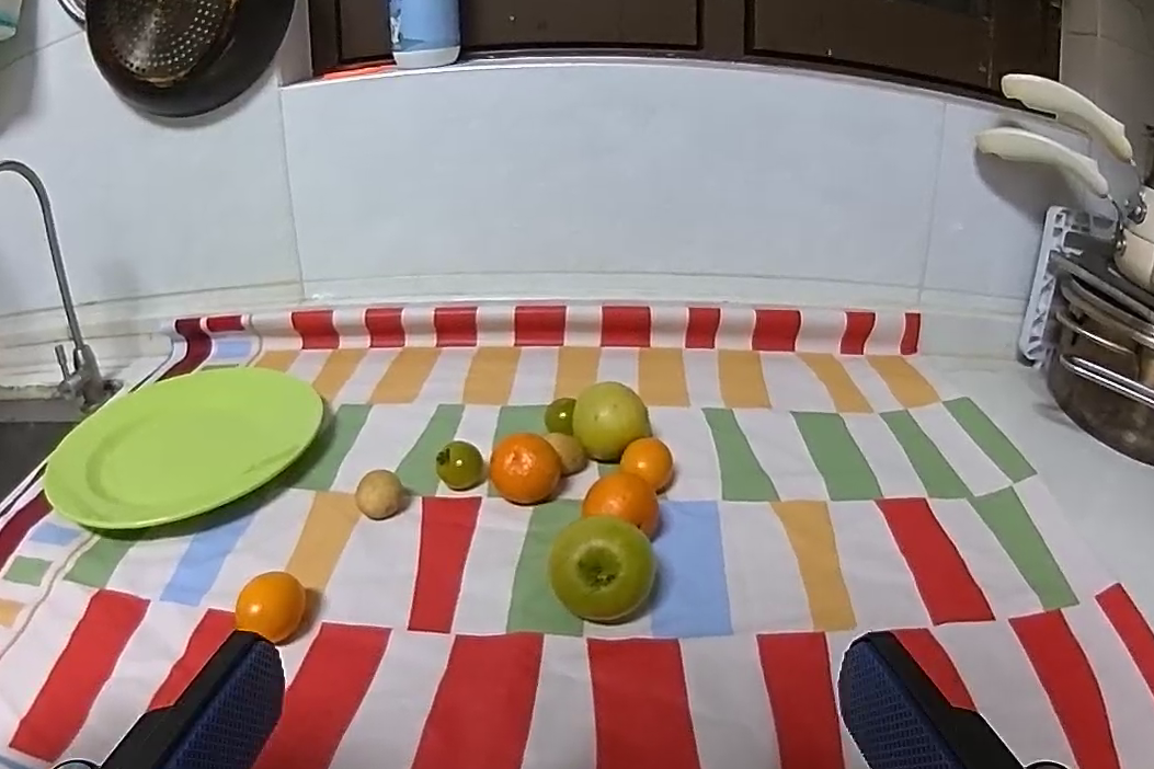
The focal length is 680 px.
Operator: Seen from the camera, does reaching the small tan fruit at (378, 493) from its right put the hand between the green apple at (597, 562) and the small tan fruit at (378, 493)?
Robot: yes
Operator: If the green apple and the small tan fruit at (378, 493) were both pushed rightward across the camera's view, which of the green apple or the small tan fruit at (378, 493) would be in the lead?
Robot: the green apple
